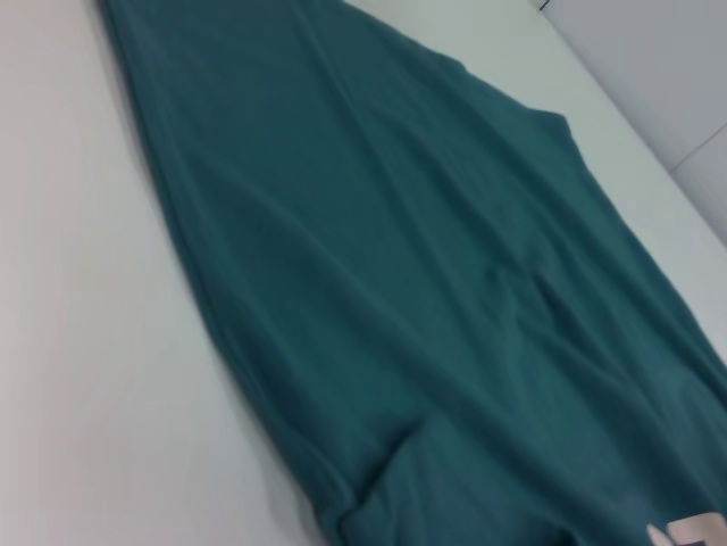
Next: the surface at (385, 443) or the shirt seen at (432, 284), which is closer to the camera? Answer: surface at (385, 443)
Next: the surface at (594, 123) or the surface at (557, 57), which is closer to the camera? Answer: surface at (594, 123)
Next: the surface at (671, 61) or the surface at (566, 523), which is closer to the camera? Answer: surface at (566, 523)
Next: the surface at (381, 378) or the surface at (190, 34), which is closer to the camera? Answer: surface at (381, 378)
What's the distance between the surface at (557, 57) and the shirt seen at (432, 284)? Measure in cm. Number only. Answer: 78.5
What's the length of the vector from the surface at (385, 443) to the surface at (594, 123)? Measure in cm. Number only. Answer: 75.0
Judging from the image, how far is the surface at (566, 523) from the surface at (671, 61)? Measure in cm. Number only. Answer: 93.5
